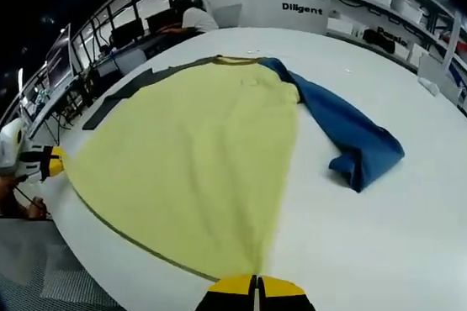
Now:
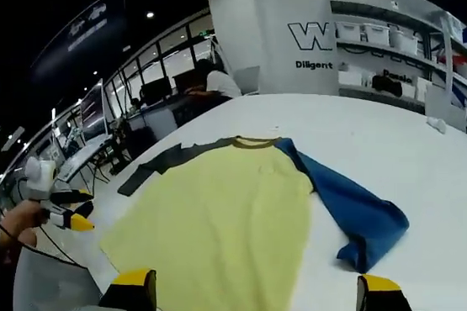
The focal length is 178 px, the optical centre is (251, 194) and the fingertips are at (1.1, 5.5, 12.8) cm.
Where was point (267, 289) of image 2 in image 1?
[250, 197]
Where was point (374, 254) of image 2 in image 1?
[370, 172]
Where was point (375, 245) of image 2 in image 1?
[371, 163]
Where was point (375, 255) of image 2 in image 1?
[371, 174]
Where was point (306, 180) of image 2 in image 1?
[293, 89]
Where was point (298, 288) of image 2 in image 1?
[285, 200]
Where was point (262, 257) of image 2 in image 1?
[243, 164]
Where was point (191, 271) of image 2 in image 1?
[161, 188]
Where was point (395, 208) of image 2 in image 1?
[390, 137]
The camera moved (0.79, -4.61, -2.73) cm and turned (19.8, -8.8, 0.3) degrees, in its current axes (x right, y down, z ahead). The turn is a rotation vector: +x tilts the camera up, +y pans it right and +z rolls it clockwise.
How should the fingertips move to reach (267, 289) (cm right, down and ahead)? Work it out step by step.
Same point in image 1: (250, 197)
Lens distortion: too large to triangulate
Depth by eye ≈ 17.6 cm
Right of the camera ≈ 1.8 cm
Down from the camera ≈ 10.5 cm
From the fingertips = (right, down, depth) − fingertips = (1.8, 10.5, 17.6) − (1.1, 5.5, 12.8) = (0.7, 5.0, 4.8) cm
Between the fingers? no
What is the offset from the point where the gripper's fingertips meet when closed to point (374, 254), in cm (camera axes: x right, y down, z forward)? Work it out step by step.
Same point in image 1: (370, 172)
Lens distortion: too large to triangulate
Depth by eye ≈ 16.6 cm
Right of the camera ≈ 14.7 cm
Down from the camera ≈ 7.1 cm
From the fingertips = (right, down, depth) − fingertips = (14.7, 7.1, 16.6) − (1.1, 5.5, 12.8) = (13.6, 1.6, 3.8) cm
Between the fingers? no
